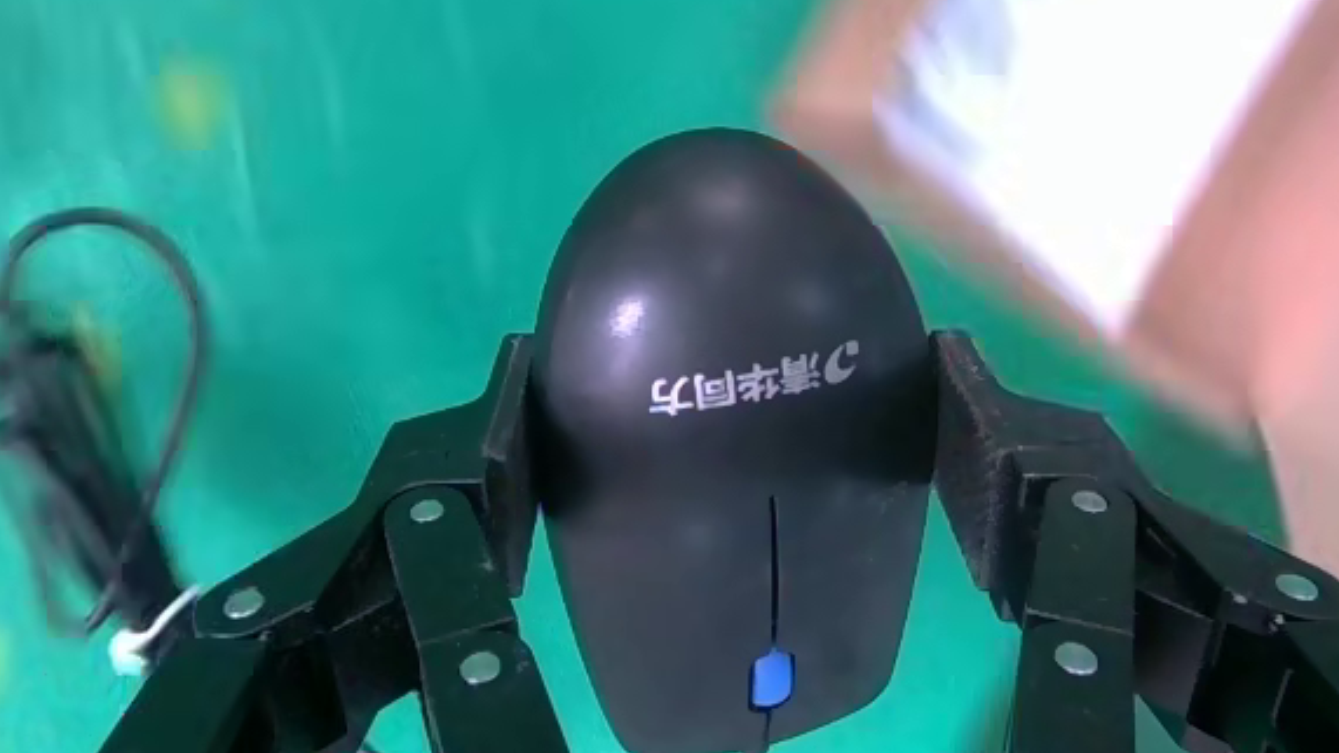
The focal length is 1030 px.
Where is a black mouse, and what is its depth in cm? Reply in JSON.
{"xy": [737, 479], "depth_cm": 13.5}
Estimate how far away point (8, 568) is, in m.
0.211
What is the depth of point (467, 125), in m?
0.223
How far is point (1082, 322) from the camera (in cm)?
31.7
